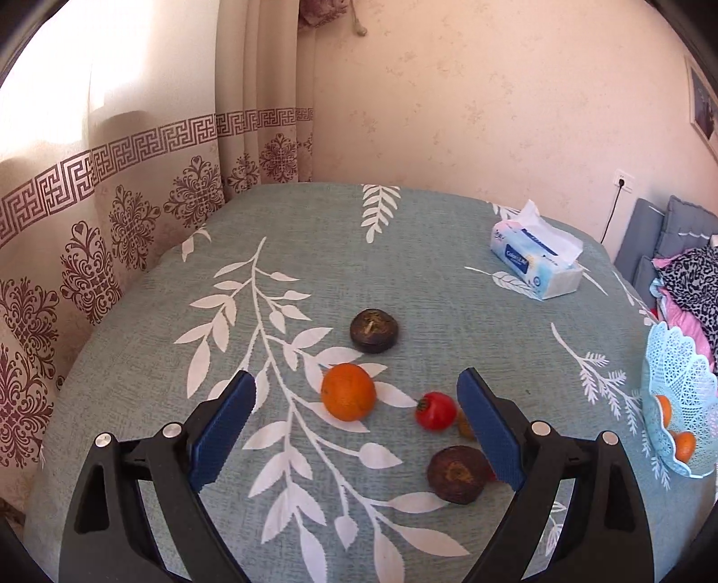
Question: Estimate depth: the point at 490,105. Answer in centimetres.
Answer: About 78.0 cm.

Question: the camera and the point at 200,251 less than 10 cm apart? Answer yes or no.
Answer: No.

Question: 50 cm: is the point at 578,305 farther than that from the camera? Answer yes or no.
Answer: No.

